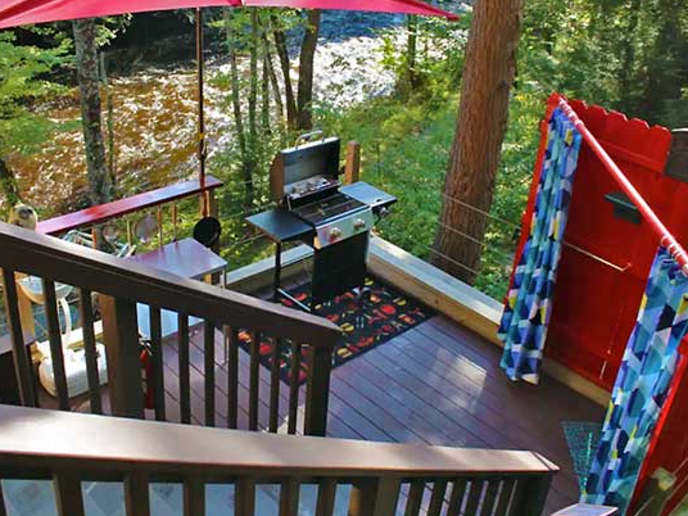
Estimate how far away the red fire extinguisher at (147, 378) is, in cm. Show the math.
Opposite edges: (145, 340), (147, 408)
Physical size ≈ 34.8 cm
Apparent size = √((147 - 145)² + (408 - 340)²) = 68 px
Focal length ≈ 680 px
Distance = focal length × physical size / apparent size = 680 × 34.8 / 68 = 348.0 cm
